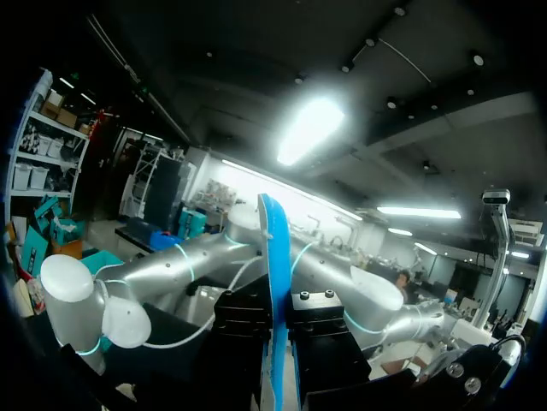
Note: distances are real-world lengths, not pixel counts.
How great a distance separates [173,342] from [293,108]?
318.2 cm

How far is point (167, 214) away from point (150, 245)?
1.389 ft

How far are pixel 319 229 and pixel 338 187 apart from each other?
146.5cm

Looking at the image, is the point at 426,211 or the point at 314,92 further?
the point at 426,211

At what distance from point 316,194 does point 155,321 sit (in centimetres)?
526.2

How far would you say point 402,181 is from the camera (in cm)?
342.8

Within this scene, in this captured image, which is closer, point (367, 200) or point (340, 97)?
point (340, 97)

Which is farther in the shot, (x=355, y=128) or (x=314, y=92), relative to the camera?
(x=355, y=128)

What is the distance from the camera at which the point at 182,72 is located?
2171 mm

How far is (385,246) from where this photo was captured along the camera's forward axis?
5.34 metres

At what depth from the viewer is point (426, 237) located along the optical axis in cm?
510.9

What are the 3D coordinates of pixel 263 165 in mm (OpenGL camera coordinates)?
(-457, 1379, -5366)

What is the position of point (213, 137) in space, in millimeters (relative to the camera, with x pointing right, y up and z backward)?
(-2137, 2402, -5279)

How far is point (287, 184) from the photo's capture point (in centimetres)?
556.6

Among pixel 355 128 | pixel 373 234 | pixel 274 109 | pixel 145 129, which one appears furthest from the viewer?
pixel 373 234

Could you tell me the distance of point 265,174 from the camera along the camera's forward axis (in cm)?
549.2

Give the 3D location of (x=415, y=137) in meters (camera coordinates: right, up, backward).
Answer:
(1.764, 0.947, -1.683)

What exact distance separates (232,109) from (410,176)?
4.13m

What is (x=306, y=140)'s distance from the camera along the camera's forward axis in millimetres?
2716

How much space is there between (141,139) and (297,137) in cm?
444.8

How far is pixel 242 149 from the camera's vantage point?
5313 millimetres

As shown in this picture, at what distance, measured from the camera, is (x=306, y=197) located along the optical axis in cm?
561.2

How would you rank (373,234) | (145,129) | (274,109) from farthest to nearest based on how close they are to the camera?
(373,234) > (145,129) > (274,109)
